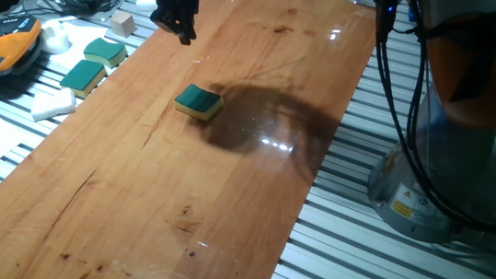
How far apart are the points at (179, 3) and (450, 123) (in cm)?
49.2
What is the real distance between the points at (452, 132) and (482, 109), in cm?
5.7
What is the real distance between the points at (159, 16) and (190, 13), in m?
0.089
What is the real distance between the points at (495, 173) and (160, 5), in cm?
61.6
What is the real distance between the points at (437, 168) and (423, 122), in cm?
7.6
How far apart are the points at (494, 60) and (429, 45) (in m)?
0.072
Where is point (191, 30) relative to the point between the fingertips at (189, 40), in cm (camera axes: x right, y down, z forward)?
0.6, -1.7, -0.4
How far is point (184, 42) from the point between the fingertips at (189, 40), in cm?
2.5
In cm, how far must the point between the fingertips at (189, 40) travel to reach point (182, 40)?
3.1
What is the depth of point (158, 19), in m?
0.744
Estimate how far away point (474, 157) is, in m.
0.642
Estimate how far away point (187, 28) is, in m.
0.843
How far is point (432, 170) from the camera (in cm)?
66.3
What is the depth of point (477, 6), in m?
0.458
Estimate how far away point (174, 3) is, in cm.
76.2
